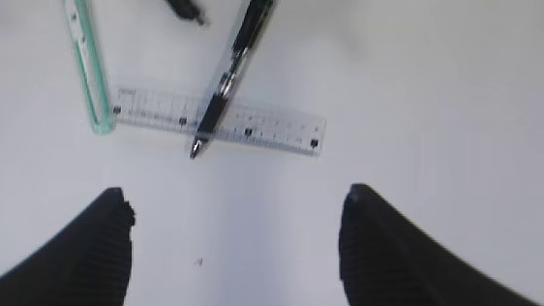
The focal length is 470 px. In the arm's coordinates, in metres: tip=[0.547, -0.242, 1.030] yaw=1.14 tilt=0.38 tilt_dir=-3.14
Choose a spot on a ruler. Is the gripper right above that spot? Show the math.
Ruler: pixel (263, 120)
Going straight down, the gripper lands at: (278, 109)
Error right in the image ~ -0.011 m
Error up in the image ~ -0.009 m
Image right, in the arm's axes = (cos(yaw), sin(yaw)) = (cos(1.14), sin(1.14)) = (0.418, 0.909)
Image up, in the arm's axes = (-sin(yaw), cos(yaw)) = (-0.909, 0.418)
Move = error right * image right + error up * image up = -0.011 * (0.418, 0.909) + (-0.009) * (-0.909, 0.418) = (0.004, -0.014) m
Target = tip + move = (0.547, -0.242) + (0.004, -0.014) = (0.551, -0.256) m
Distance to move = sqrt(0.004**2 + (-0.014)**2) = 0.015 m
Lined up (within 0.02 m)? 0.015 < 0.02, so yes
